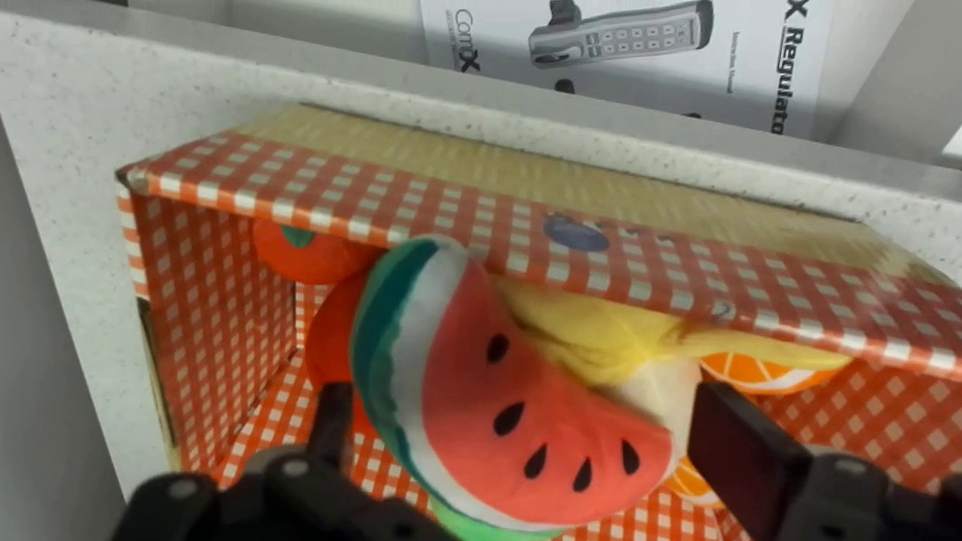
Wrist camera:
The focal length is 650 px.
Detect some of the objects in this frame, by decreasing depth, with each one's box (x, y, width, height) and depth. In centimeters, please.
- printed paper manual: [421, 0, 413, 137]; 35.2 cm
- red plush tomato: [305, 271, 62, 121]; 24.4 cm
- red plush tomato: [252, 219, 132, 65]; 24.0 cm
- orange plush slice: [701, 353, 141, 42]; 23.2 cm
- yellow plush banana: [495, 276, 356, 110]; 21.8 cm

